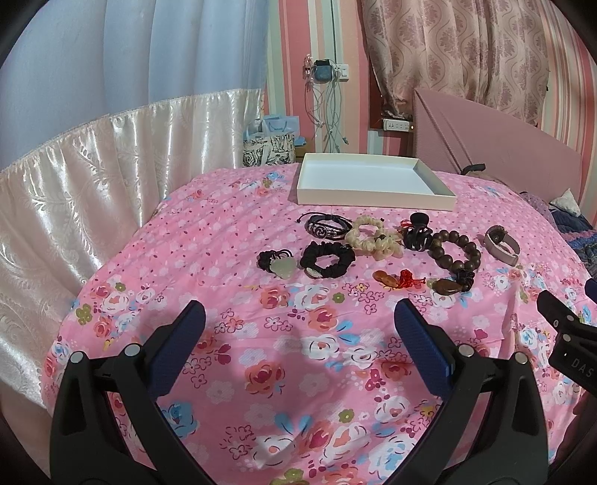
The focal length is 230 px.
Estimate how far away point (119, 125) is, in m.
0.288
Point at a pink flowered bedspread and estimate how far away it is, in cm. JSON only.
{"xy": [299, 384], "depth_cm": 17.2}
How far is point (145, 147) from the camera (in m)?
0.373
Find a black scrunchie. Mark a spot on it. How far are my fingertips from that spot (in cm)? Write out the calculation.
Where the fingertips would meet: at (297, 298), depth ≈ 13.1 cm
Black scrunchie: at (313, 251), depth ≈ 30.9 cm
Forward = object depth - fingertip depth = 30.9 - 13.1 = 17.8 cm
Right of the fingertips ≈ 2.2 cm
Down from the fingertips ≈ -1.7 cm
Straight-line distance = √(forward² + right² + down²) = √(17.8² + 2.2² + (-1.7)²) = 18.0 cm
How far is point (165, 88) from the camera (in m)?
0.395
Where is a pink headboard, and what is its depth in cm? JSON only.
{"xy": [457, 132], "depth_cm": 92.3}
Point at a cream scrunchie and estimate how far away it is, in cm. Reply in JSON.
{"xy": [382, 244], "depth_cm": 29.1}
